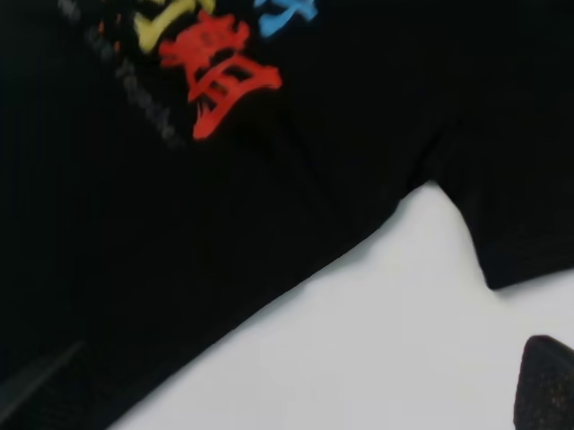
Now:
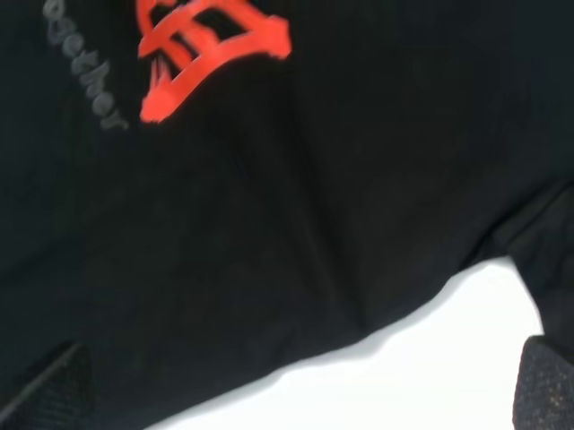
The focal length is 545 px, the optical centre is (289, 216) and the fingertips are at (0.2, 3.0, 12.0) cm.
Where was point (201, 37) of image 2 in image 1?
[227, 82]
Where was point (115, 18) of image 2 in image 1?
[171, 80]
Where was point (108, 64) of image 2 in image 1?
[169, 108]
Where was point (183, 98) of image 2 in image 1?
[219, 121]
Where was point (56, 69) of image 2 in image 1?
[133, 117]
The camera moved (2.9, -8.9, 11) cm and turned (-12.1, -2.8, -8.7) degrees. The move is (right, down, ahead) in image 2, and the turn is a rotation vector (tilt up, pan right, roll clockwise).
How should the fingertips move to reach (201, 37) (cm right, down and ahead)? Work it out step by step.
Same point in image 1: (227, 82)
Lens distortion: small
With the camera's turn undone = (227, 82) rotated by (12.1, 2.8, 8.7) degrees = (282, -54)
Parallax in y = -54 - 37 = -91 px
Pixels from centre = -54 - 216 = -270 px
Depth = (focal length * move down - pixels from centre * move ahead) / parallax = (545 * (-8.9) - (-270) * 11) / (-91) = (-4850.5 - (-2970)) / (-91) = -1880.5 / (-91) = 20.7 cm
Right of the camera = (x - centre x) * depth / focal length = (201 - 289) * 20.7 / 545 = -3.3 cm
Down from the camera = (y - centre y) * depth / focal length = (37 - 216) * 20.7 / 545 = -6.8 cm
Offset = (right, down, depth) - fingertips = (-3.3, -6.8, 20.7) - (0.2, 3.0, 12.0) = (-3.5, -9.8, 8.7) cm
Between the fingers? no
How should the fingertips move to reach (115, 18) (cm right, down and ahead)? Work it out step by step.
Same point in image 1: (171, 80)
Lens distortion: small
With the camera's turn undone = (171, 80) rotated by (12.1, 2.8, 8.7) degrees = (223, -65)
Parallax in x = 223 - 115 = 108 px
Pixels from centre = 223 - 289 = -66 px
Depth = (focal length * move right - pixels from centre * move ahead) / parallax = (545 * 2.9 - (-66) * 11) / 108 = (1580.5 - (-726)) / 108 = 2306.5 / 108 = 21.4 cm
Right of the camera: about -6.7 cm
Down from the camera: about -7.7 cm
Offset = (right, down, depth) - fingertips = (-6.7, -7.7, 21.4) - (0.2, 3.0, 12.0) = (-6.9, -10.7, 9.4) cm
Between the fingers? no
